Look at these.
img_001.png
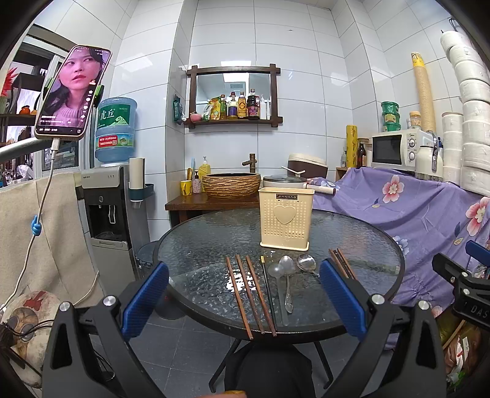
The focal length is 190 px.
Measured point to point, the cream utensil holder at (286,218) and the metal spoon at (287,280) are 172 millimetres apart.
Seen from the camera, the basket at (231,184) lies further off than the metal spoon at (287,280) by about 734 millimetres.
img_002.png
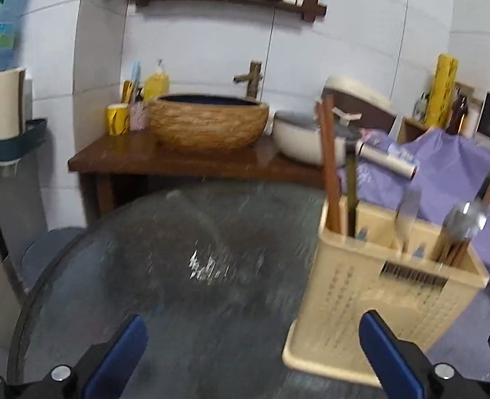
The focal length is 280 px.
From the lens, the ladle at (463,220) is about 193 millimetres away.
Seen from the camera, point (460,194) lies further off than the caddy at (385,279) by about 560 millimetres.
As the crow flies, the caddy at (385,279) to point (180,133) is 687 millimetres.
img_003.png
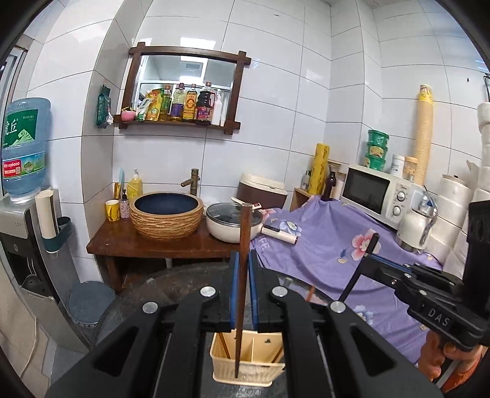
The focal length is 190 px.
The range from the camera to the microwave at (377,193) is 819 millimetres.
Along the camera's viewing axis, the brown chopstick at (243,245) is 121 millimetres out.
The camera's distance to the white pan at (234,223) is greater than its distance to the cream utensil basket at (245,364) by 610 millimetres.
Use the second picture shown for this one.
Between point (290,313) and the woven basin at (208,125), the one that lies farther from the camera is the woven basin at (208,125).
